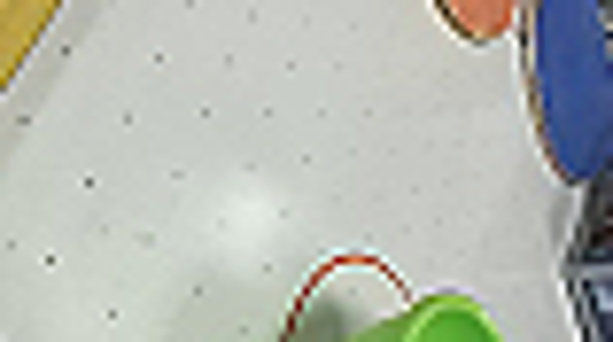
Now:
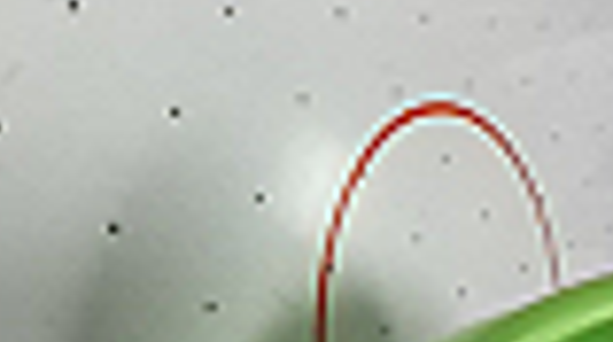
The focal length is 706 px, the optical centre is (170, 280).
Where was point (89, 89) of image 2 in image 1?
[158, 288]
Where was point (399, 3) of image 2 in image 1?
[324, 197]
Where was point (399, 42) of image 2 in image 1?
[324, 222]
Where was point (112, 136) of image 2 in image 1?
[169, 312]
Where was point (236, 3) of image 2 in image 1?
[231, 221]
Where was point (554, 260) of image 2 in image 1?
out of view
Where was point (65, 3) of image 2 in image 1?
[146, 243]
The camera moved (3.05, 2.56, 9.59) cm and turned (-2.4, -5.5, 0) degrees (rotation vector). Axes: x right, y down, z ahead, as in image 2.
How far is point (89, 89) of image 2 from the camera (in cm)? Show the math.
Same point in image 1: (158, 288)
Lens distortion: small
With the camera's turn undone = (158, 288) rotated by (2.4, 5.5, 0) degrees = (226, 258)
Disparity in y = 258 - 89 = 169 px
Pixels from centre = 258 - 280 = -22 px
Depth = (focal length × move down - pixels from centre × move ahead) / disparity = (706 × 2.56 - (-22) × 9.59) / 169 = (1807.36 - (-210.98)) / 169 = 2018.34 / 169 = 11.9 cm
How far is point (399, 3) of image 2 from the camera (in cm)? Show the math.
Same point in image 1: (324, 197)
Lens distortion: small
With the camera's turn undone = (324, 197) rotated by (2.4, 5.5, 0) degrees = (398, 164)
Disparity in y = 164 - 3 = 161 px
Pixels from centre = 164 - 280 = -116 px
Depth = (focal length × move down - pixels from centre × move ahead) / disparity = (706 × 2.56 - (-116) × 9.59) / 161 = (1807.36 - (-1112.44)) / 161 = 2919.8 / 161 = 18.1 cm
